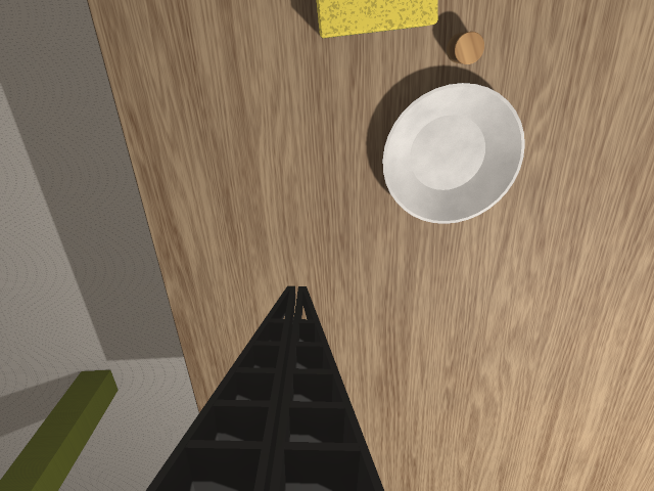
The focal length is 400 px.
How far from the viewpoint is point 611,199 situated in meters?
0.45

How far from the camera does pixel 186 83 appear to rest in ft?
1.29

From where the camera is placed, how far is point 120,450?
5.919 feet

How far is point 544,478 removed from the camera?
2.188ft

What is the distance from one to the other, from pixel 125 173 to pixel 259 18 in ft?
3.42

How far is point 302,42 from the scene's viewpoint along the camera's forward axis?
1.247 ft

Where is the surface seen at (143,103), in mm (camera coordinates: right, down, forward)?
(-183, -142, 403)

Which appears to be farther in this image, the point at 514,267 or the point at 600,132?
the point at 514,267

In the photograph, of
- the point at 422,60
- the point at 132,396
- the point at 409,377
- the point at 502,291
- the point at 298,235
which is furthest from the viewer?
the point at 132,396

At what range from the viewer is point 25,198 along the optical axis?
1.28 metres

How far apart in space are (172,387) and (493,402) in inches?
55.47

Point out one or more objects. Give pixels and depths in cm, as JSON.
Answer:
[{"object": "plate", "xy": [454, 152], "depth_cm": 42.3}, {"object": "cylinder", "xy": [465, 47], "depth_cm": 35.9}]

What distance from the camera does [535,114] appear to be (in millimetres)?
411

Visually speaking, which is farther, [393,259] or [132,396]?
[132,396]

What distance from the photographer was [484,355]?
1.805 ft

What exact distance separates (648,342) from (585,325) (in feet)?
0.32

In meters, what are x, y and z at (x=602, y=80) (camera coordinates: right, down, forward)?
(0.271, -0.163, 0.397)

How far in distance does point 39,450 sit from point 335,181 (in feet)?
4.71
